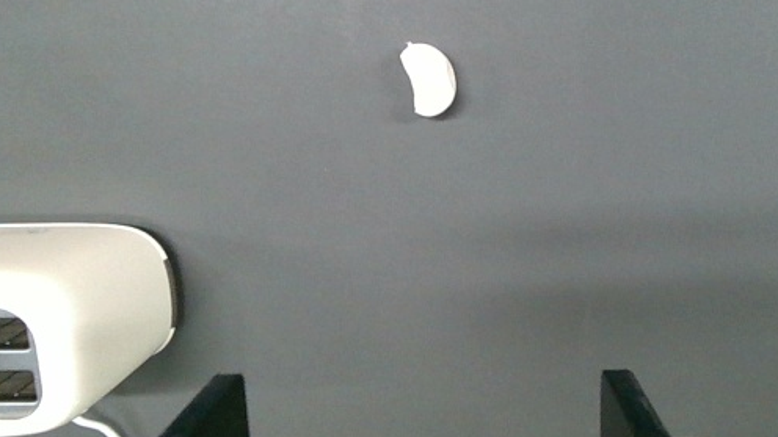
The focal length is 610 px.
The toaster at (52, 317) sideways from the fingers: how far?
Roughly 28.7 cm left.
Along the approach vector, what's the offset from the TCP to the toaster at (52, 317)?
Approximately 26.5 cm.
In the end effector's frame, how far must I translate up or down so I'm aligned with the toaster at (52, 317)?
It's 5.9 cm down.
